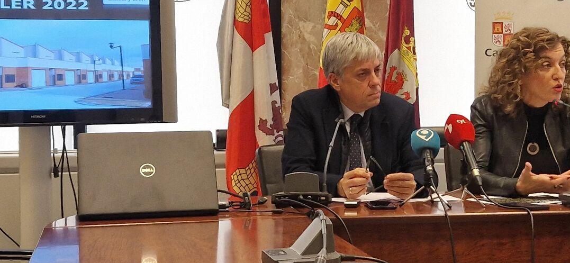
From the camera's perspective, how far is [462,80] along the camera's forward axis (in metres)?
4.37

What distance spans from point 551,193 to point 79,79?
5.55ft

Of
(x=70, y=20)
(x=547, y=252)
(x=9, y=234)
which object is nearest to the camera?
(x=547, y=252)

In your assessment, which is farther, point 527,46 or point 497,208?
point 527,46

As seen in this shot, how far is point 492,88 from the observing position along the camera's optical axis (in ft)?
9.34

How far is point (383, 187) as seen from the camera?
2.68 metres

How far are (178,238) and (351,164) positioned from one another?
3.86 feet

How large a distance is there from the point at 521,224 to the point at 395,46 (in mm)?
1886

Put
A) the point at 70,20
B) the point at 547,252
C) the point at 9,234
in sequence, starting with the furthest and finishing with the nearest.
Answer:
the point at 9,234, the point at 70,20, the point at 547,252

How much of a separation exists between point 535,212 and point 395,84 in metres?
1.81

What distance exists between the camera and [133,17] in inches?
100

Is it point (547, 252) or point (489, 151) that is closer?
point (547, 252)

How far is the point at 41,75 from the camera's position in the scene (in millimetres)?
2486

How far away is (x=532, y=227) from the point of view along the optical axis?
1.92m

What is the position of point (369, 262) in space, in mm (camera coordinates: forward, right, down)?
(1296, 153, 237)

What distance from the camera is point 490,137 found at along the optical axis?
2796mm

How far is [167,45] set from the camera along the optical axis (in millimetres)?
2583

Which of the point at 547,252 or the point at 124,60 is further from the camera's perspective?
the point at 124,60

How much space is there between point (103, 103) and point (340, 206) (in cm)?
95

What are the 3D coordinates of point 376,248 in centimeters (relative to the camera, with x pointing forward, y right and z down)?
(198, 25, 32)

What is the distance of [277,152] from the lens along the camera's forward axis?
9.32ft

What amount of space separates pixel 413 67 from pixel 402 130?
112 centimetres

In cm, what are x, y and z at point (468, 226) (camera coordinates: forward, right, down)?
(203, 53, 27)
